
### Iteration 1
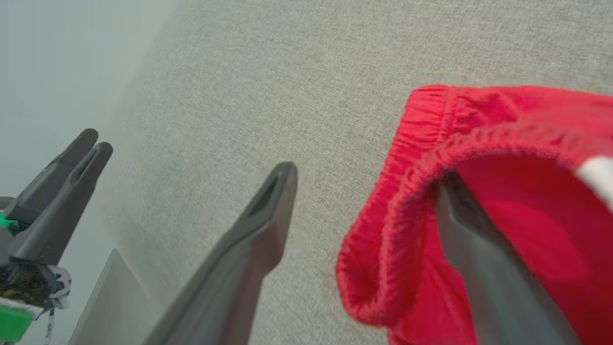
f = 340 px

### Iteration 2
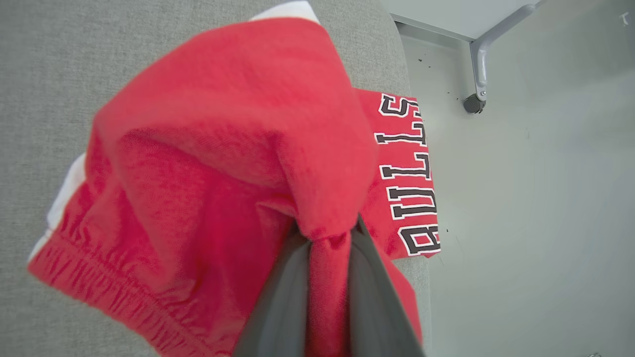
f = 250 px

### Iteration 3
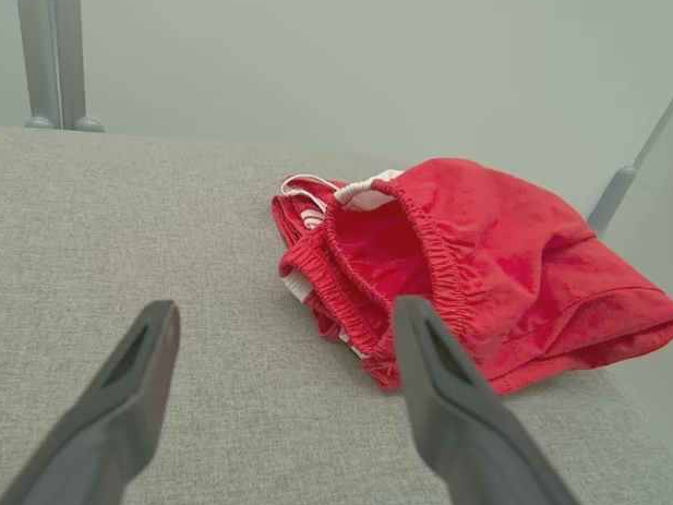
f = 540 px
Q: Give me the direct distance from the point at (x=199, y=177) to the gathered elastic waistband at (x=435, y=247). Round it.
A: ~21 cm
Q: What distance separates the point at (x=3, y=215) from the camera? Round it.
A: ~33 cm
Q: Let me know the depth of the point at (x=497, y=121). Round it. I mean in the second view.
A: ~78 cm
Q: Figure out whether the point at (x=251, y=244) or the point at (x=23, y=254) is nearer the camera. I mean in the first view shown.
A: The point at (x=251, y=244)
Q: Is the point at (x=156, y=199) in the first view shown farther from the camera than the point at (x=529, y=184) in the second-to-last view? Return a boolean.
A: False
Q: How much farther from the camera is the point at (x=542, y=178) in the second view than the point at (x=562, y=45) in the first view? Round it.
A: 67 cm
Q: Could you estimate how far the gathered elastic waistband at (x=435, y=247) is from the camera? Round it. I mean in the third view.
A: ~29 cm
